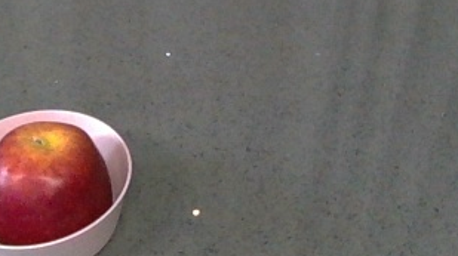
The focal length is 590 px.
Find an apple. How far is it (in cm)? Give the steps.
Pixel: (46, 187)
Opposite edges: (29, 123), (58, 237)
Apparent size = sqrt((58 - 29)**2 + (237 - 123)**2) = 118 px
True size ~ 7.2 cm
Depth = focal length * true size / apparent size = 590 * 7.2 / 118 = 36.0 cm
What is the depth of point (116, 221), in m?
0.39
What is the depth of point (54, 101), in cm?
52.2
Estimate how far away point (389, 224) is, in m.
0.40
